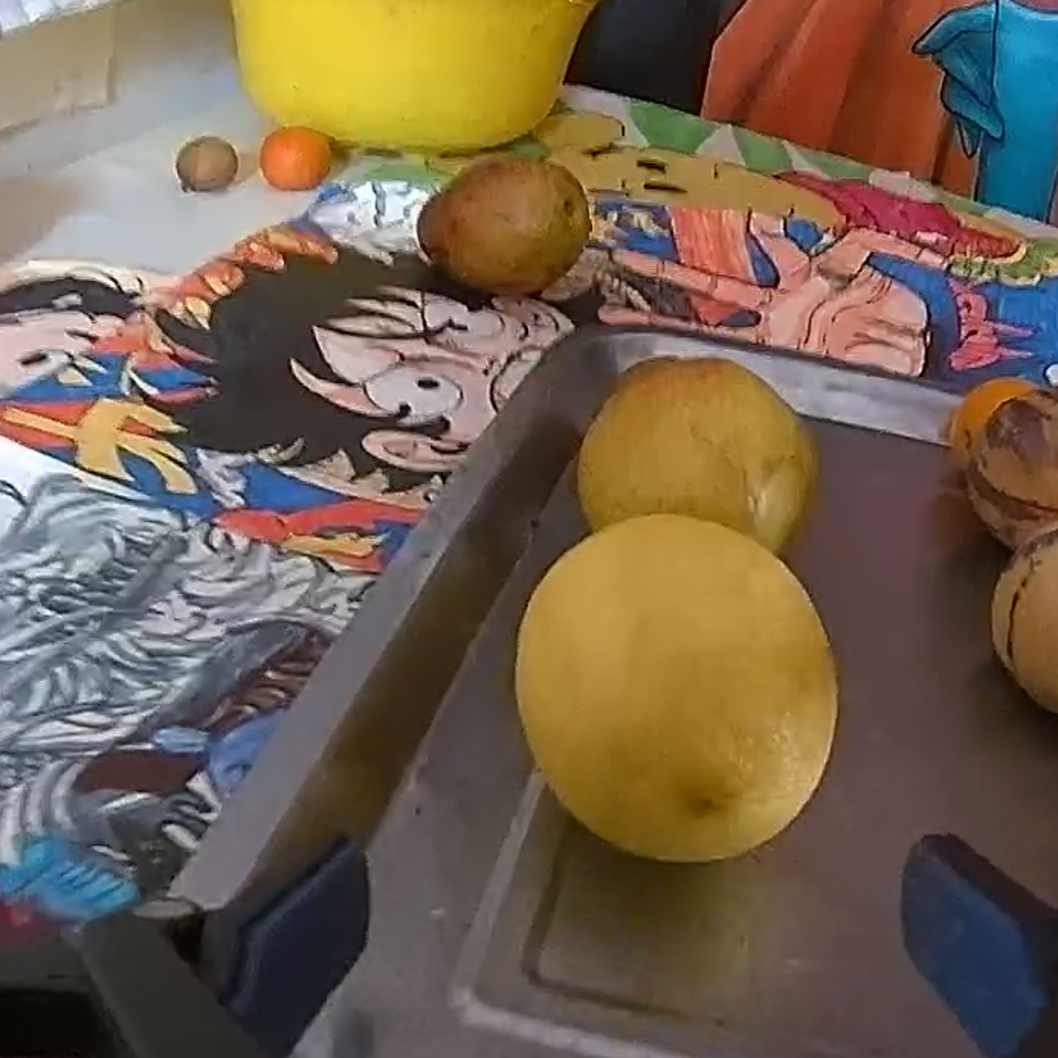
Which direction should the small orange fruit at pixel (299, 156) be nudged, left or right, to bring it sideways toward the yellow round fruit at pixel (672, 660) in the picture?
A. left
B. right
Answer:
B
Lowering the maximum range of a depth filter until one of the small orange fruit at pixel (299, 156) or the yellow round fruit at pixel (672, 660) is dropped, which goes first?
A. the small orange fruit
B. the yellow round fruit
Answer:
A
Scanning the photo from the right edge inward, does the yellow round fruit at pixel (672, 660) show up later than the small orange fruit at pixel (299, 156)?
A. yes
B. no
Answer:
B
